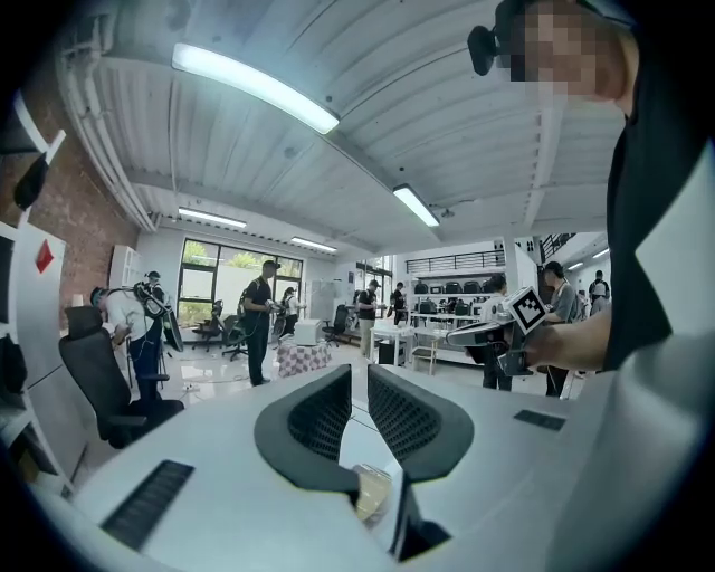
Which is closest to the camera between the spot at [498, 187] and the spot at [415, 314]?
The spot at [498, 187].

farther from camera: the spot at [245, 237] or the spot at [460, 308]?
The spot at [245, 237].

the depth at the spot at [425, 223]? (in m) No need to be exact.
3.5 m.

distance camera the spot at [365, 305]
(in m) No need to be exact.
3.7 m.

